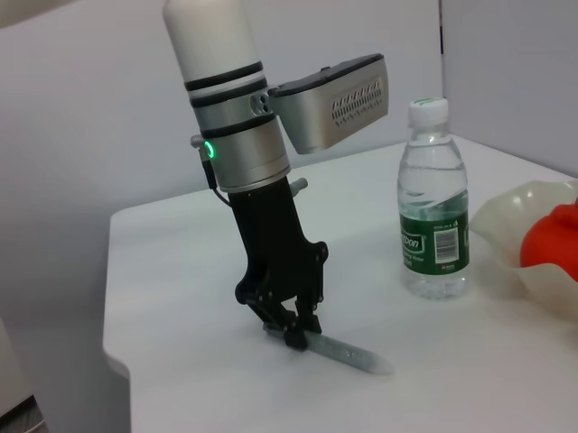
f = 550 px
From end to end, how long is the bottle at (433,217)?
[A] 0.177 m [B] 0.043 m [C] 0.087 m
[A] 0.177 m
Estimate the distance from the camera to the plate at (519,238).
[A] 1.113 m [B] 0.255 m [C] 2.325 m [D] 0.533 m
[D] 0.533 m
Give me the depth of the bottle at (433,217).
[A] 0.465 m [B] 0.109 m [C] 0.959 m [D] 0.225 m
[A] 0.465 m
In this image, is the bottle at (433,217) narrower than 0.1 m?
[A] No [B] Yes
[B] Yes
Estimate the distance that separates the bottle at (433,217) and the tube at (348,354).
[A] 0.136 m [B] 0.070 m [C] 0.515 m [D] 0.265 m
[A] 0.136 m
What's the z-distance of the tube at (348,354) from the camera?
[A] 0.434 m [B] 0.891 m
[A] 0.434 m
